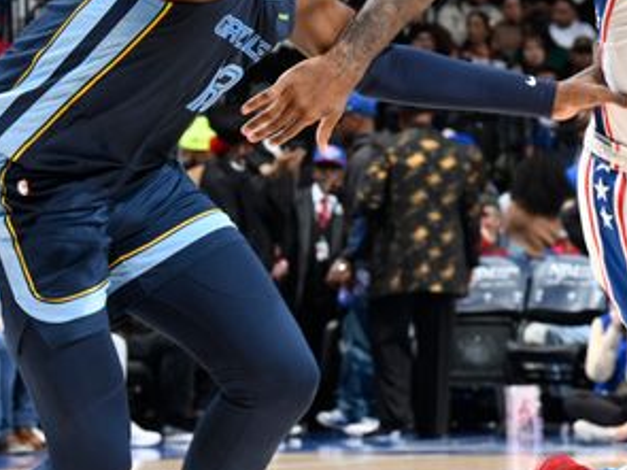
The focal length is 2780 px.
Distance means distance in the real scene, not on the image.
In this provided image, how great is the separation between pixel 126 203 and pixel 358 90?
59cm

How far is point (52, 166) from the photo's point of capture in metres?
5.88

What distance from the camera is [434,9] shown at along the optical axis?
67.6 feet

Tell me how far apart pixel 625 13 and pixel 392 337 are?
1018 cm

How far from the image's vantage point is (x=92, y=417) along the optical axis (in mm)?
5800

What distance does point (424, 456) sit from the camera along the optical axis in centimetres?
1473

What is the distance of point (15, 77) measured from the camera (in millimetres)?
5920

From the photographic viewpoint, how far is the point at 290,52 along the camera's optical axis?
2019 centimetres

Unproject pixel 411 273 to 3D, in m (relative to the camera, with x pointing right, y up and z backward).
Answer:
(0.56, -0.22, -15.78)

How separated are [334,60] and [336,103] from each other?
9cm

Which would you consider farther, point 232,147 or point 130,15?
point 232,147

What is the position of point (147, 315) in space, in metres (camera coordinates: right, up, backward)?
(-0.36, -0.18, -6.10)

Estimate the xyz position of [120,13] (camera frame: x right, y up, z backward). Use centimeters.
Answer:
(-40, 46, -580)

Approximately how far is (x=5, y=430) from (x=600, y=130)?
31.4ft

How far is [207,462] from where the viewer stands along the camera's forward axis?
6162mm

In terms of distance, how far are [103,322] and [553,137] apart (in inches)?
512

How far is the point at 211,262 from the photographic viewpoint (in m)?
6.05

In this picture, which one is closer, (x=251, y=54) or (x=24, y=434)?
(x=251, y=54)

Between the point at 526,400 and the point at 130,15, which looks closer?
the point at 130,15

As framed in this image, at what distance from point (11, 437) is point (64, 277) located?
9.92 m

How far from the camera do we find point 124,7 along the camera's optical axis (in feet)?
19.0
